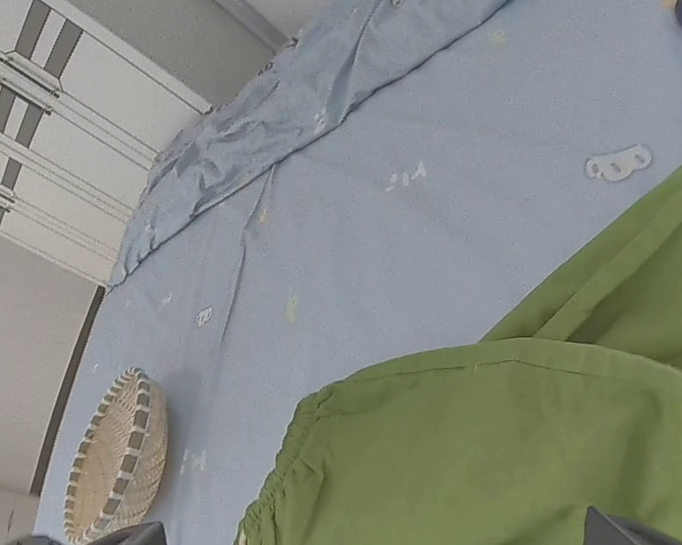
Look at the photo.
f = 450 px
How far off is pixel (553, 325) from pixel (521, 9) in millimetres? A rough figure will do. 447 millimetres
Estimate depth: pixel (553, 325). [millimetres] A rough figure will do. 257 millimetres
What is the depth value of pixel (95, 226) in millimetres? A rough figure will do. 1979 millimetres
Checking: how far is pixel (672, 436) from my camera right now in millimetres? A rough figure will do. 166 millimetres
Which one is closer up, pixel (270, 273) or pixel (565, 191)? Pixel (565, 191)
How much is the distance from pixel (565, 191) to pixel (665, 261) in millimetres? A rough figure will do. 115 millimetres
